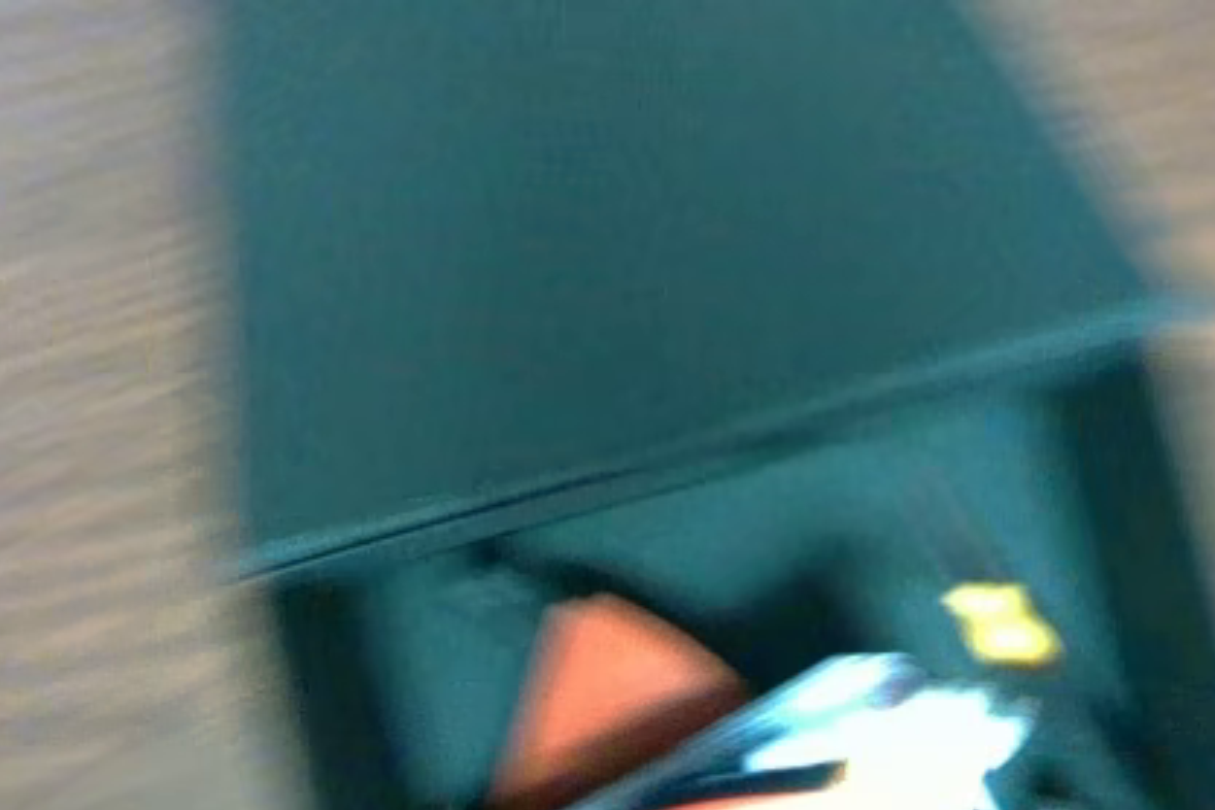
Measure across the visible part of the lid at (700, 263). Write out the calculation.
Physical size ≈ 18.9 cm
Opposite edges: (239, 285), (1116, 245)
Size in pixels = √((1116 - 239)² + (285 - 245)²) = 878 px
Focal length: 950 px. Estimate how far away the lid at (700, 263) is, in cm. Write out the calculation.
Distance from the camera = focal length × physical size / size in pixels = 950 × 18.9 / 878 = 20.4 cm
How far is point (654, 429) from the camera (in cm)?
18.4
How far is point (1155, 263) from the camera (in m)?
0.194
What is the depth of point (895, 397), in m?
0.189
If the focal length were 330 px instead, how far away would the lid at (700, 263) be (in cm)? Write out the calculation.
Distance from the camera = focal length × physical size / size in pixels = 330 × 18.9 / 878 = 7.1 cm
